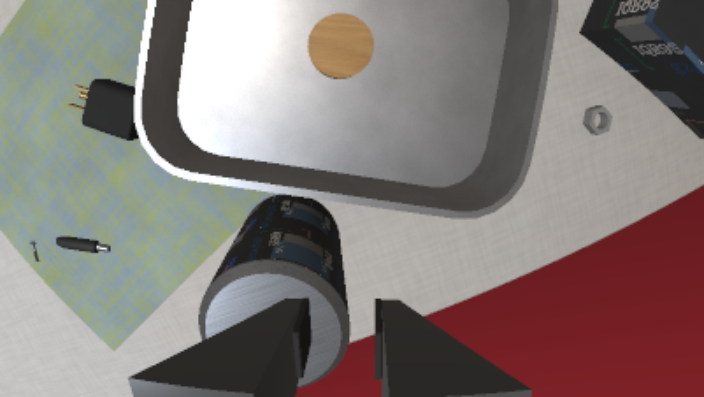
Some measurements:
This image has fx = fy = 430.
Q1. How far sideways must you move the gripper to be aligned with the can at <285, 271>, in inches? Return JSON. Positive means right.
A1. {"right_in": -1}

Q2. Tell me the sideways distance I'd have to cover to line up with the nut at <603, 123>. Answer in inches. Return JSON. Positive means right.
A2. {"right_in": 7}

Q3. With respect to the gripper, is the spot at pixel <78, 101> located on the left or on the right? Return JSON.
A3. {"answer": "left"}

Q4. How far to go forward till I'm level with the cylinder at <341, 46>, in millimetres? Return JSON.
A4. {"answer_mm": 113}

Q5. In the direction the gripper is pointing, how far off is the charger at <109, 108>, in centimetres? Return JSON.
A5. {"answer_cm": 10}

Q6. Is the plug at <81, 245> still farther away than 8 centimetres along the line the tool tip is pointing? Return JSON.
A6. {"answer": true}

